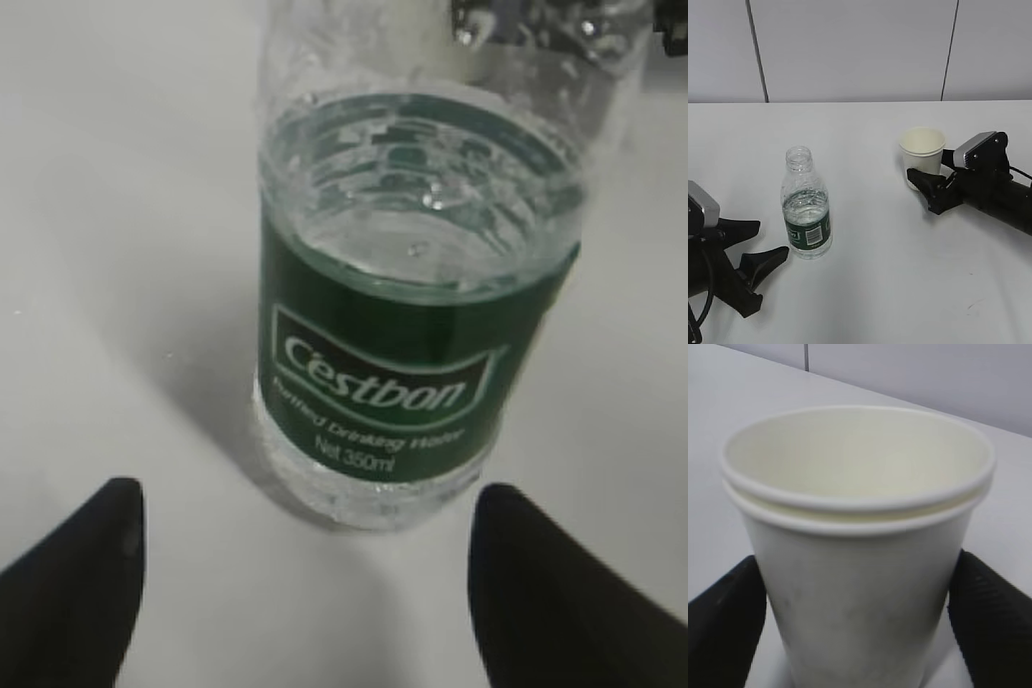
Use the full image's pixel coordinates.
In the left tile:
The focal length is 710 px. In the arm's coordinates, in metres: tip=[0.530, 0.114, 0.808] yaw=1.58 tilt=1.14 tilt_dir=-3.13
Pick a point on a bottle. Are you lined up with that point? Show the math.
Bottle: at (397, 334)
Going straight down, the gripper lands at: (311, 625)
Error right in the picture ≈ 0.012 m
Error up in the picture ≈ 0.017 m
Picture right, in the arm's axes = (cos(yaw), sin(yaw)) = (cos(1.58), sin(1.58)) = (-0.009, 1.000)
Picture up, in the arm's axes = (-sin(yaw), cos(yaw)) = (-1.000, -0.009)
Move = error right × picture right + error up × picture up = 0.012 × (-0.009, 1.000) + 0.017 × (-1.000, -0.009) = (-0.017, 0.012) m
Goal = tip + move = (0.530, 0.114) + (-0.017, 0.012) = (0.513, 0.126) m
Distance to move = √((-0.017)² + 0.012²) = 0.021 m
Lined up (within 0.02 m)? 0.021 ≥ 0.02, so no
